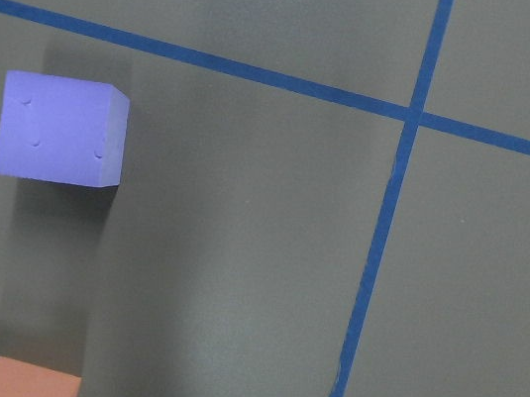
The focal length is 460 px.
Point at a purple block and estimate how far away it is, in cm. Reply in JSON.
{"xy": [61, 125], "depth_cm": 26.3}
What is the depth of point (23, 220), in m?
0.323
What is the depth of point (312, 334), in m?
0.328
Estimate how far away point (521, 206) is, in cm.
32.8
